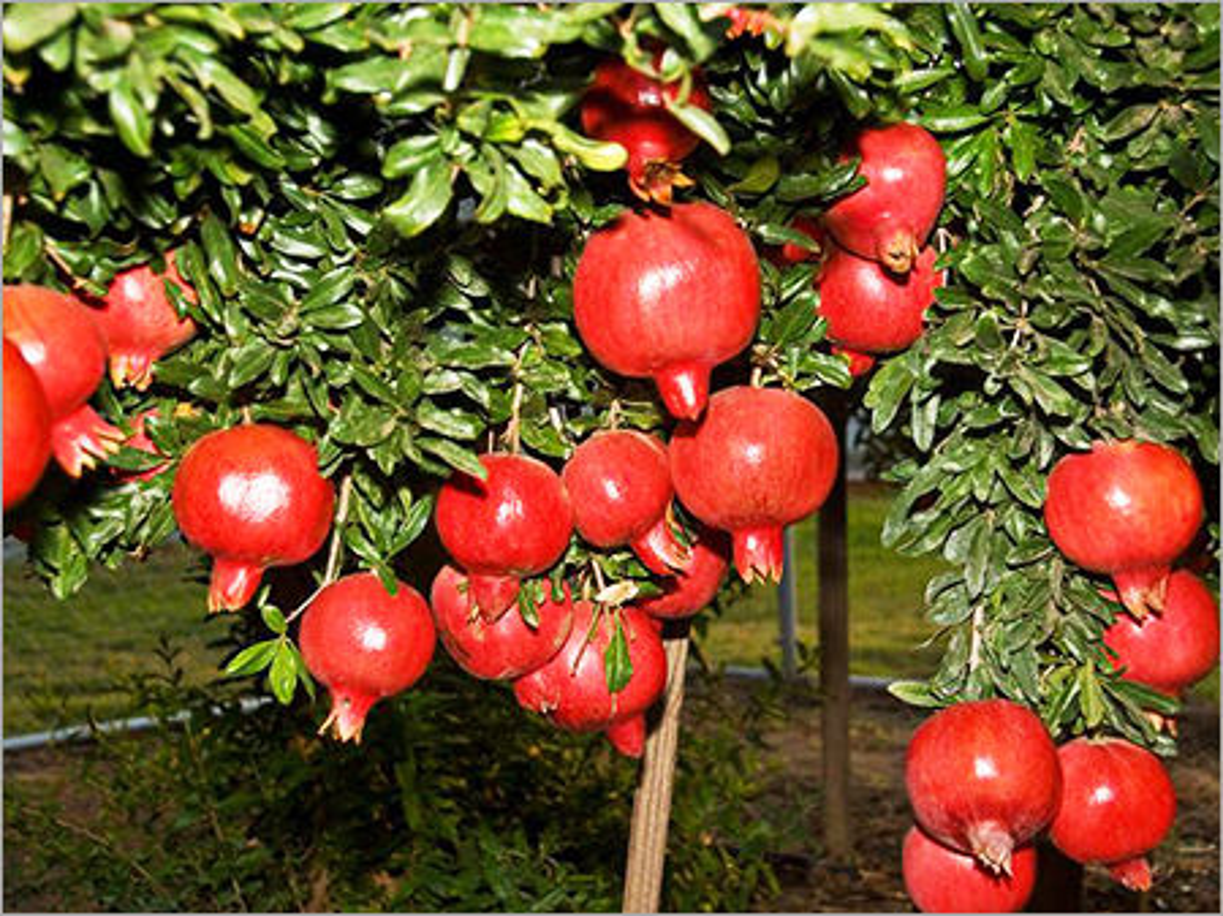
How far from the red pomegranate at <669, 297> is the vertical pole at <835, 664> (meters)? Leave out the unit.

3.28

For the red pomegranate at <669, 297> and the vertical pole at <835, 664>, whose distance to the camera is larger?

vertical pole

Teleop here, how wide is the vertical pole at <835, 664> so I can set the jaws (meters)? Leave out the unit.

0.04

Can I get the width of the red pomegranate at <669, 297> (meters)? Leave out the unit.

0.10

